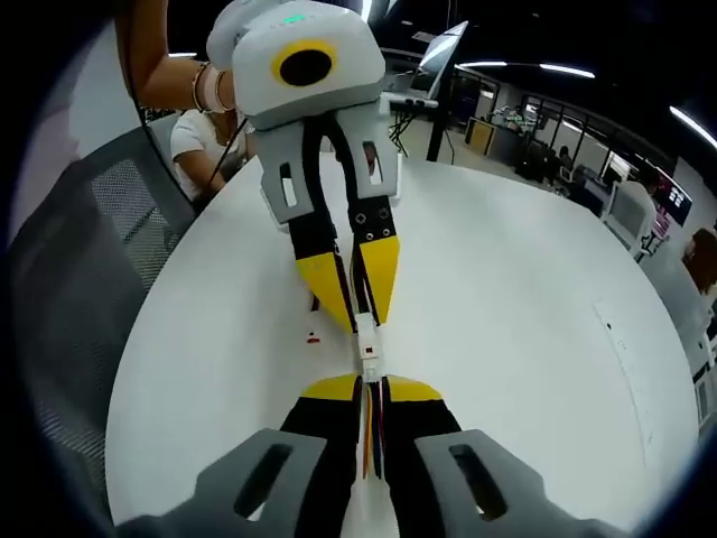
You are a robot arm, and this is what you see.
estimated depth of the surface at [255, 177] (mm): 380
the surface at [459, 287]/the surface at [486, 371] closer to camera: surface at [486, 371]
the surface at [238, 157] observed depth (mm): 673
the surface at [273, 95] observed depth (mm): 85
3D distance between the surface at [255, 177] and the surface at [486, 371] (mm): 451
